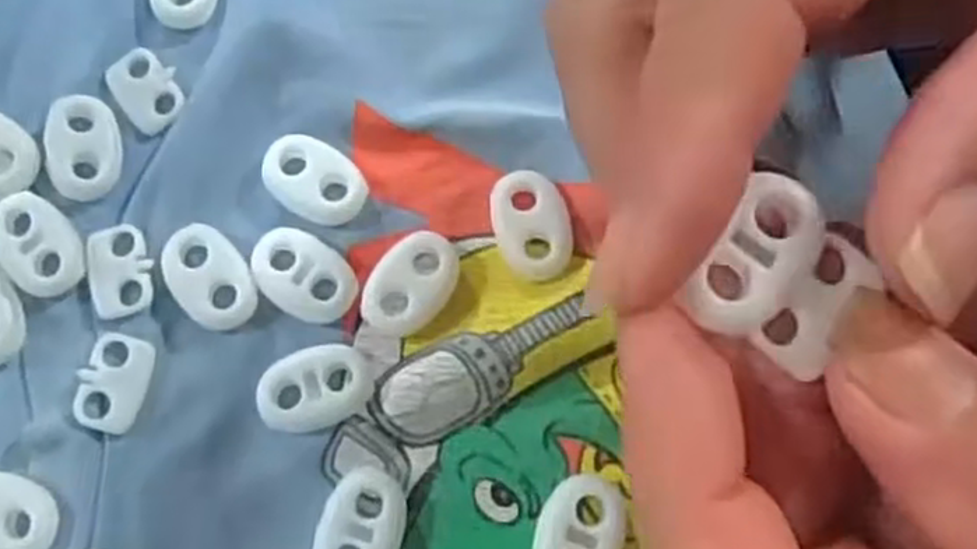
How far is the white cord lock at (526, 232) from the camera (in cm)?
20.2
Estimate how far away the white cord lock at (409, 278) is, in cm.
20.0
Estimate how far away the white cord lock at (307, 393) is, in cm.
19.3
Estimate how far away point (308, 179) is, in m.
0.204
